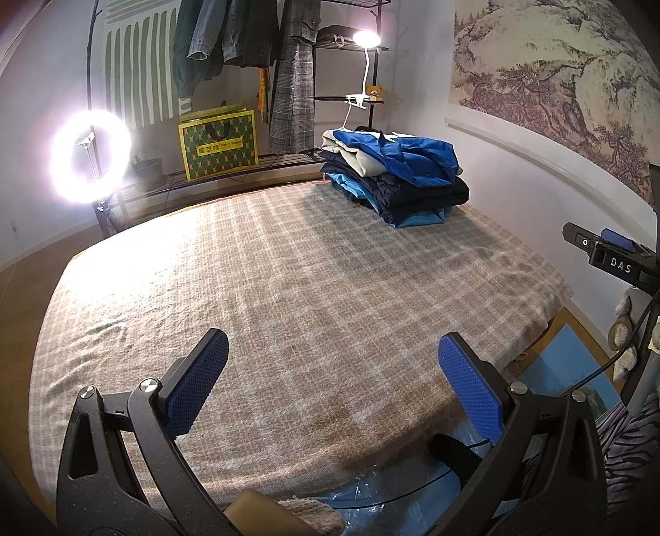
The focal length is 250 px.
Which lies at the greater depth: the spot at pixel <443, 300> or the spot at pixel <235, 77>? Answer: spot at pixel <235, 77>
Check whether the distance from the camera to the spot at pixel <276, 465> exceeds 40 centimetres. True or false? Answer: False.
ok so the spot at pixel <152, 313> and the spot at pixel <237, 106>, which one is further away from the camera in this shot Answer: spot at pixel <237, 106>
Order the spot at pixel <156, 310> and the spot at pixel <357, 163> by distance to the camera: which is closest? Answer: spot at pixel <156, 310>
Estimate how far the spot at pixel <443, 300> lies from the spot at pixel <237, 106> in the physical scene. (Unit: centimetres) Just the number. Answer: 114
